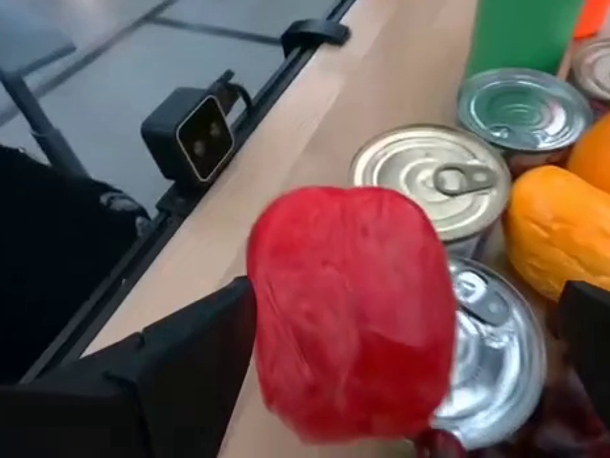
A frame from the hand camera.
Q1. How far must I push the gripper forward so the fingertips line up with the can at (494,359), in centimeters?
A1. 4.9

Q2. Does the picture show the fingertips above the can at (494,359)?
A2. yes

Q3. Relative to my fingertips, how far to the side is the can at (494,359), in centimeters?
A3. 4.3 right

